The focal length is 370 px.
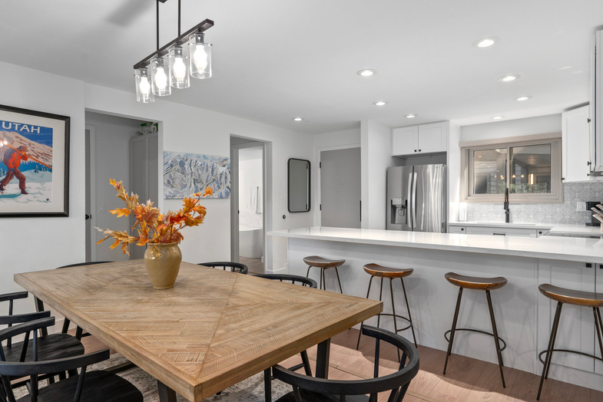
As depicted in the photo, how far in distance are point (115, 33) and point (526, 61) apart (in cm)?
311

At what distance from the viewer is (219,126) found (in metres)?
4.74

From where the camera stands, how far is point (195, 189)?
442 cm

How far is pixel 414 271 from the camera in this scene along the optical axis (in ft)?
10.2

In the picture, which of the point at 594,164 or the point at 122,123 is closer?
the point at 594,164

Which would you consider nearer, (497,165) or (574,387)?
(574,387)

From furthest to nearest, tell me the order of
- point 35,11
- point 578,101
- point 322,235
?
point 578,101 → point 322,235 → point 35,11

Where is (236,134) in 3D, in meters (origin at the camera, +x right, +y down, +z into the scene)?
(-0.89, -0.90, 4.99)

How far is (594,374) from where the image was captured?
95.5 inches

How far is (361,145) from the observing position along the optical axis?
17.3 ft

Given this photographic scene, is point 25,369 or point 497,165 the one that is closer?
point 25,369

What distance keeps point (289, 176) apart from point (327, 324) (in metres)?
4.62

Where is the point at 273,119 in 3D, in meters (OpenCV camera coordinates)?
(-0.41, -1.13, 5.12)

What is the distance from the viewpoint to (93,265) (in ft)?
8.40

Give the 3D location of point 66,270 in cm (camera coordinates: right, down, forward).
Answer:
(-151, 45, 230)

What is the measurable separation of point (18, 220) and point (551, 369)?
4135mm

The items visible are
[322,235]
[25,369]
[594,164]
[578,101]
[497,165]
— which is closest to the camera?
[25,369]

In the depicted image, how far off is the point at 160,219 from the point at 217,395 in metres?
1.17

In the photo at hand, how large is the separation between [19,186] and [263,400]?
2.60 meters

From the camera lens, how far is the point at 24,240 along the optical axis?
2.99 m

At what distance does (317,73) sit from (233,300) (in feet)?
7.64

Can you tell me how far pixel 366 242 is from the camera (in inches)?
124

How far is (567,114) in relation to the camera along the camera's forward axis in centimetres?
453
